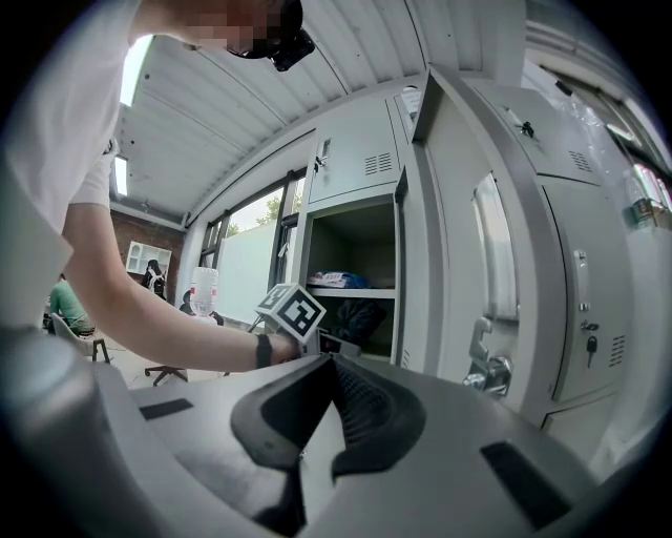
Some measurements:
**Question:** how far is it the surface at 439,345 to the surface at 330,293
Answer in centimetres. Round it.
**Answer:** 29 centimetres

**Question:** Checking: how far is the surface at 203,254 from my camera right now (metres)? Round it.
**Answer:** 2.82 metres

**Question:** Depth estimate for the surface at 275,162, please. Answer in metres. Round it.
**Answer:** 1.56 metres

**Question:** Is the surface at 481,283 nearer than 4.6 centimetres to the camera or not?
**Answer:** no

